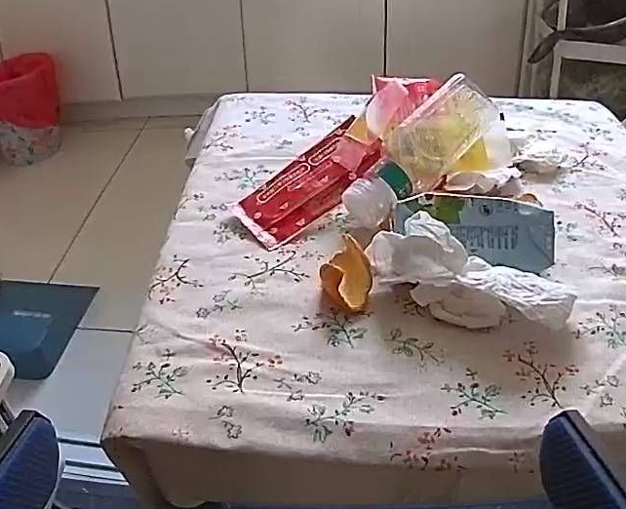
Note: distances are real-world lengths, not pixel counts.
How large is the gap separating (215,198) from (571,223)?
1.084 feet

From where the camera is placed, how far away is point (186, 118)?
1.66m

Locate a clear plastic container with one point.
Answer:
[442, 126]

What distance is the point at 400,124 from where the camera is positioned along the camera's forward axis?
1.651ft

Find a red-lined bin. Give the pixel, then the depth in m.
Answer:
[22, 106], 1.398 m

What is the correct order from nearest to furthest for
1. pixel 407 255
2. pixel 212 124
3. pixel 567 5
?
pixel 407 255, pixel 212 124, pixel 567 5

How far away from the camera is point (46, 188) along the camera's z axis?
140.4 centimetres

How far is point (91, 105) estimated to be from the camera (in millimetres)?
1639

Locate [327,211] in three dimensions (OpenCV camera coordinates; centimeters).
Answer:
(1.2, -3.7, 51.8)

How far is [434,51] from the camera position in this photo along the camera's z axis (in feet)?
4.89

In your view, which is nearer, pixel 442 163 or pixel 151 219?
pixel 442 163

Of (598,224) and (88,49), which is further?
(88,49)

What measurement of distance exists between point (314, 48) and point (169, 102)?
0.45 meters

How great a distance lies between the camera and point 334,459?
334 mm

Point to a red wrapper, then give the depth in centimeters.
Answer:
(310, 189), 53.0 centimeters

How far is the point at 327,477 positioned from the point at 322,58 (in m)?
1.35

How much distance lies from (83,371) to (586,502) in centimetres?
96.6

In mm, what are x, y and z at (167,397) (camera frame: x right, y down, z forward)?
(-92, 90, 364)

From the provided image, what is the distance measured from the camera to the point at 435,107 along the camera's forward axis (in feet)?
1.67

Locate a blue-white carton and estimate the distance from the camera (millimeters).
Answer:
(495,228), 440 millimeters

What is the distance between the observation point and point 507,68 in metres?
1.50

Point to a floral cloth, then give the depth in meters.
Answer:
(456, 384), 0.372 meters
